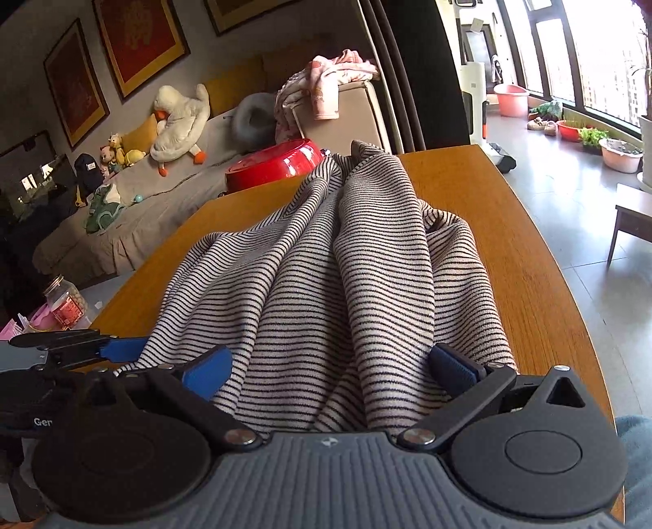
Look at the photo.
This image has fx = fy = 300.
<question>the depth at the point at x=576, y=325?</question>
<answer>13.3 centimetres from the camera.</answer>
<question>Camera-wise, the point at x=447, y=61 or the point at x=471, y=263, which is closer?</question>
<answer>The nearer one is the point at x=471, y=263.</answer>
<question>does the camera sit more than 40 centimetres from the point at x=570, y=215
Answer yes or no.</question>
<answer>yes</answer>
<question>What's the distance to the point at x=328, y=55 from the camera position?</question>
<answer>Estimated at 129.6 centimetres.</answer>
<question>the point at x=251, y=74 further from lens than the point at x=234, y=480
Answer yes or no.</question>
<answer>yes</answer>
